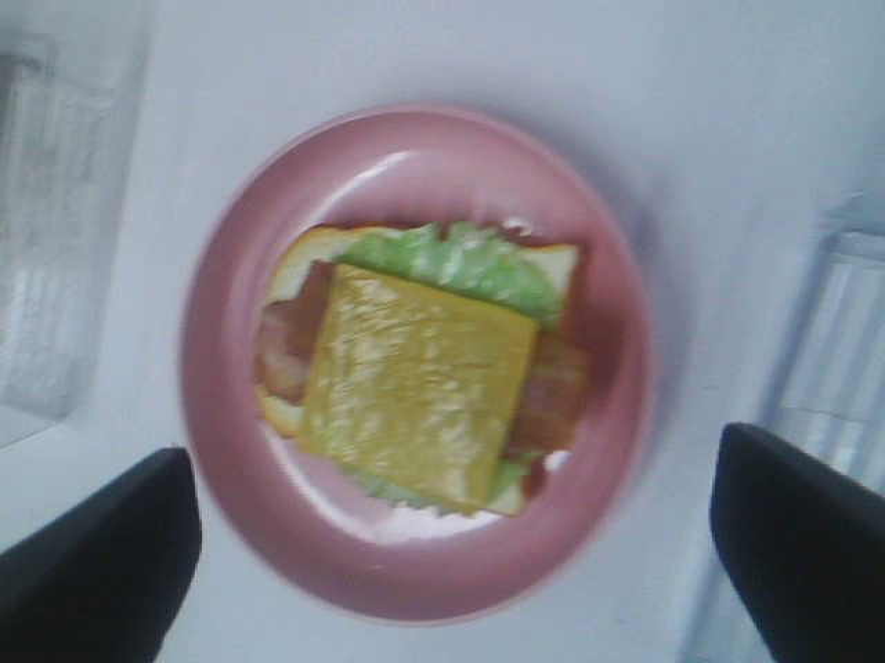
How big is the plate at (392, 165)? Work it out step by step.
Real size ≈ 20.8 cm
Edge pixels: (304, 588), (530, 137)
Size in the image = √((530 - 304)² + (588 - 137)²) = 504 px
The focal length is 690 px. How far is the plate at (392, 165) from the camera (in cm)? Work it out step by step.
Depth = focal length · real size / size in the image = 690 · 20.8 / 504 = 28.5 cm
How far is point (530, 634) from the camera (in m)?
0.295
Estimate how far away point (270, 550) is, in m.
0.300
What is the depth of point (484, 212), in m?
0.282
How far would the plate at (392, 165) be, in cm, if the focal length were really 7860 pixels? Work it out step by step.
Depth = focal length · real size / size in the image = 7860 · 20.8 / 504 = 324.4 cm
